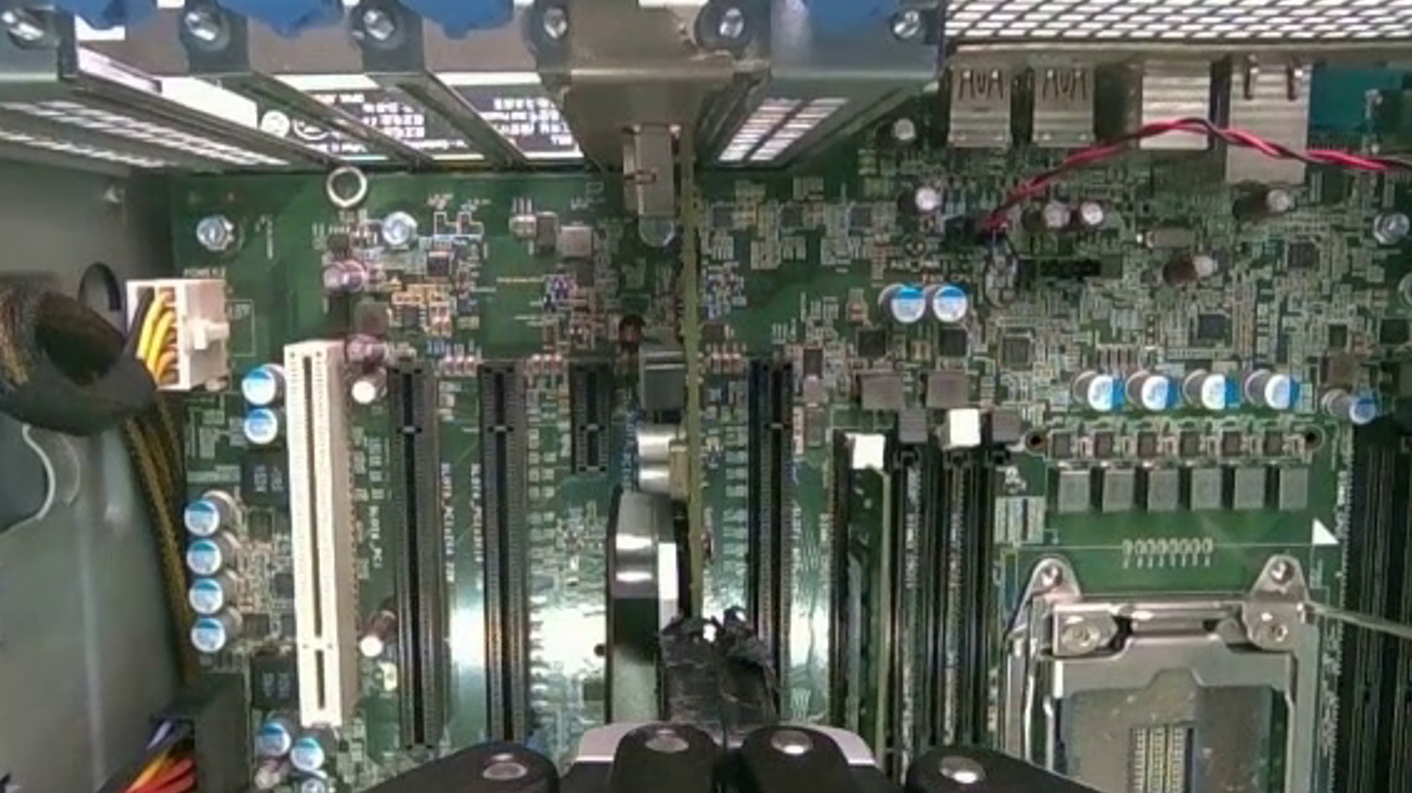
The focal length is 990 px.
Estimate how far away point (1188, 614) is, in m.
0.227
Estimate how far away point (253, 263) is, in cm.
22.2
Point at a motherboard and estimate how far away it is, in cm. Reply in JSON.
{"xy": [1016, 480], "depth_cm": 22.9}
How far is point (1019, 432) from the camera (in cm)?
22.8
